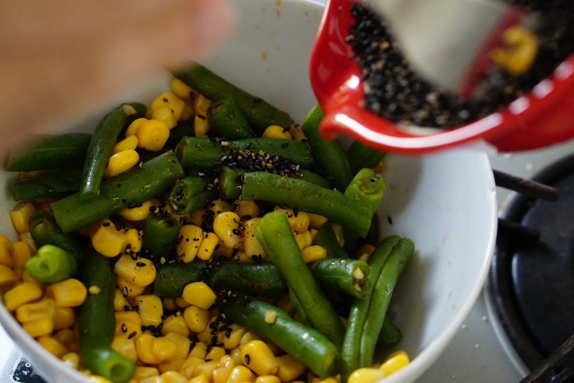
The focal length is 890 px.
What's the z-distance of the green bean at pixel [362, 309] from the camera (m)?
0.234 m
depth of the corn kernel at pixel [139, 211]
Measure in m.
0.247 m
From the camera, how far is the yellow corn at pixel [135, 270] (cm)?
24.1 cm
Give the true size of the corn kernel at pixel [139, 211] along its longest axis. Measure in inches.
0.4 in
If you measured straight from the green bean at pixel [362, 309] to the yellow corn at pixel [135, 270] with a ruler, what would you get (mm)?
62 mm
